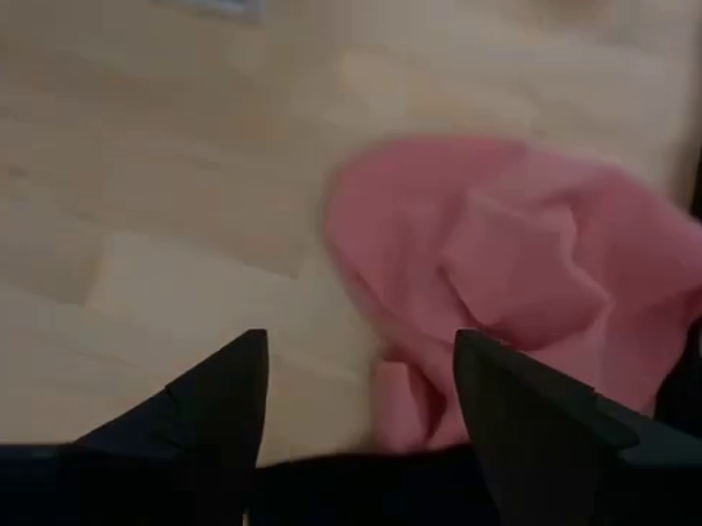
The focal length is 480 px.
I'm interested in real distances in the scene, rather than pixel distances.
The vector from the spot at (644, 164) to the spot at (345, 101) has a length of 18.8 centimetres.
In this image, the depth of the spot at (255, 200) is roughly 27.4 centimetres.
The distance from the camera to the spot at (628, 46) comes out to 31.6 centimetres.
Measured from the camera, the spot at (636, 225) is 26.2 centimetres away.
